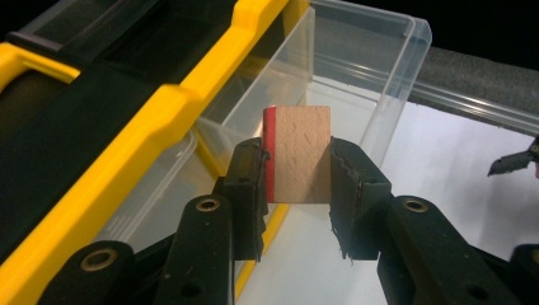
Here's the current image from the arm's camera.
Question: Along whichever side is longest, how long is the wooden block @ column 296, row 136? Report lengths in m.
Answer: Around 0.032 m, longest side.

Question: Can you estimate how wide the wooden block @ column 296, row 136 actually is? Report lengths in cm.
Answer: 2.0 cm, roughly.

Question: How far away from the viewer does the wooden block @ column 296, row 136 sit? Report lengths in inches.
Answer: Somewhere near 3.5 in.

